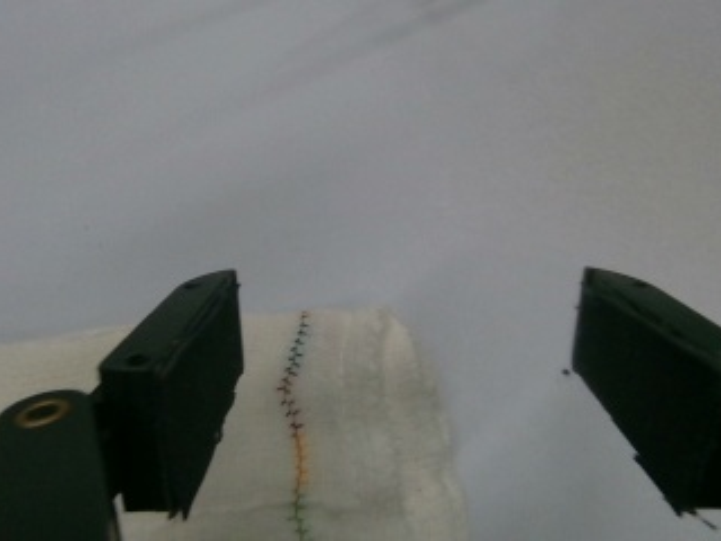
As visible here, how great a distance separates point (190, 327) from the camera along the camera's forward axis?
7.7cm

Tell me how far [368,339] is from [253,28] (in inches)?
6.74

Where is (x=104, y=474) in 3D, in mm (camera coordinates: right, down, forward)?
(-29, 23, 56)

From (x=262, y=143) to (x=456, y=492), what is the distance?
5.61 inches

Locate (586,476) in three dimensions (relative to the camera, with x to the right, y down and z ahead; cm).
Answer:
(6.2, 5.7, 13.4)

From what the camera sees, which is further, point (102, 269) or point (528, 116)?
point (528, 116)

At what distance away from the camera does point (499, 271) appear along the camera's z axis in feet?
0.551

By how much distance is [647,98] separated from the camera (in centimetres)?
22.3

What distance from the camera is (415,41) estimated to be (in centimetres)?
23.6

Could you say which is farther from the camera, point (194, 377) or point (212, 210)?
point (212, 210)

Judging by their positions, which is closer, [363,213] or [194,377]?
[194,377]

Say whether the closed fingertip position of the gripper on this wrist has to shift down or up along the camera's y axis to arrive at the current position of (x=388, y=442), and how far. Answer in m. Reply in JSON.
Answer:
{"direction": "down", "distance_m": 0.039}

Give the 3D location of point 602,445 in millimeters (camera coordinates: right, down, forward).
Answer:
(69, 50, 139)

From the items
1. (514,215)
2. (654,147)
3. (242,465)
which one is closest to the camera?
(242,465)

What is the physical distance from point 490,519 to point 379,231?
0.096 m

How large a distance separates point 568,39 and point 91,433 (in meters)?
0.268

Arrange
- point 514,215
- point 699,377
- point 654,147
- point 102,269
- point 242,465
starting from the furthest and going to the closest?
point 654,147, point 514,215, point 102,269, point 242,465, point 699,377

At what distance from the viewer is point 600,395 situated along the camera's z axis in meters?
0.091

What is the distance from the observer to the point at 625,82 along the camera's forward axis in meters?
0.228

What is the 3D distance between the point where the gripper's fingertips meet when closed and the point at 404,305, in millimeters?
46

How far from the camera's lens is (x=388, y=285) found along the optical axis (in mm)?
163

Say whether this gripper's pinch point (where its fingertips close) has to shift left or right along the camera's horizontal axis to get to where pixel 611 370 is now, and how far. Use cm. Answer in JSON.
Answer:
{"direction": "right", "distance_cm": 3.5}

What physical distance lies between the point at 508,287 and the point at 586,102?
0.110 m

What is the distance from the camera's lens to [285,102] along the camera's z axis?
8.16 inches

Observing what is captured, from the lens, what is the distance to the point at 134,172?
0.597ft

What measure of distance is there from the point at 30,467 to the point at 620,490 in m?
0.139

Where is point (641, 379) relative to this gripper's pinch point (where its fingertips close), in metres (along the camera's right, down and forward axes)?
(0.036, 0.010, -0.034)
